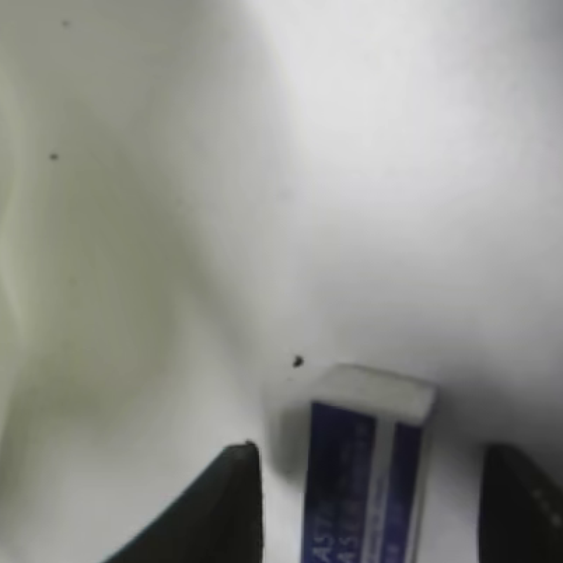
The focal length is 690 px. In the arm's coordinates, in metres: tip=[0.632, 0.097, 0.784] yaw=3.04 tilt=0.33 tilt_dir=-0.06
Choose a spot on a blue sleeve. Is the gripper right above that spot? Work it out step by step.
Blue sleeve: pixel (366, 518)
Spot straight below the gripper: (371, 485)
Error right in the picture ~ 0.000 m
Error up in the picture ~ -0.007 m
Picture right, in the arm's axes = (cos(yaw), sin(yaw)) = (cos(3.04), sin(3.04)) = (-0.995, 0.101)
Picture up, in the arm's axes = (-sin(yaw), cos(yaw)) = (-0.101, -0.995)
Move = error right * picture right + error up * picture up = 0.000 * (-0.995, 0.101) + (-0.007) * (-0.101, -0.995) = (0.001, 0.007) m
New position = tip + move = (0.632, 0.097) + (0.001, 0.007) = (0.633, 0.104) m
Distance to move = sqrt(0.001**2 + 0.007**2) = 0.007 m
Lined up (within 0.02 m)? 0.007 < 0.02, so yes
